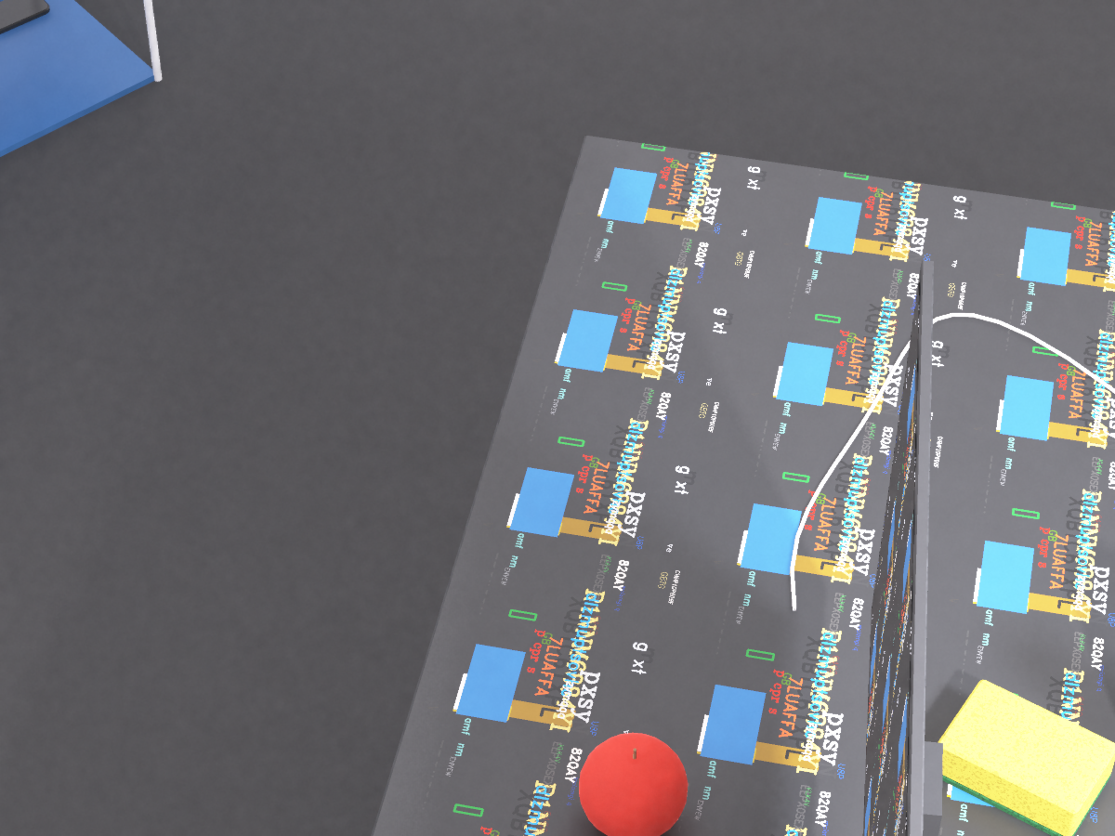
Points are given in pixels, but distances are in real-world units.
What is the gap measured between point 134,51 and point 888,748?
218.6cm

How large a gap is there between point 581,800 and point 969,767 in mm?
287

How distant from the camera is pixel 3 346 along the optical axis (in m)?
3.23

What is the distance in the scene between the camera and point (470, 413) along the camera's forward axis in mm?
3163

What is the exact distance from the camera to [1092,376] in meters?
2.30

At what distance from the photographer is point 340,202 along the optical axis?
3.41 meters

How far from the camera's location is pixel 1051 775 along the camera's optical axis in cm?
197.7

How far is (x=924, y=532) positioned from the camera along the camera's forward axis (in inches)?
63.17

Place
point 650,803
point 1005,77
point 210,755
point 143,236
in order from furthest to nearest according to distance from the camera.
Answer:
1. point 1005,77
2. point 143,236
3. point 210,755
4. point 650,803

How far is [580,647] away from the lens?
210.5 centimetres

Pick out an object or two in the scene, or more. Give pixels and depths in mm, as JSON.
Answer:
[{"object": "sponge", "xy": [1026, 760], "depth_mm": 1986}]

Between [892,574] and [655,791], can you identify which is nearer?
[892,574]

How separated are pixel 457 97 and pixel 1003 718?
5.655ft

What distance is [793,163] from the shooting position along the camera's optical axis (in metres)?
3.46

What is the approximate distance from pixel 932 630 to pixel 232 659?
1.03m

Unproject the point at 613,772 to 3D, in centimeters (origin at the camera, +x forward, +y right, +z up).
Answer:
(194.0, 4.0, -25.3)

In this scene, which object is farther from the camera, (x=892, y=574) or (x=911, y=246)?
(x=911, y=246)

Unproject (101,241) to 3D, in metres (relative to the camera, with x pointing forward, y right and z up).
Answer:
(3.357, -0.562, 0.218)
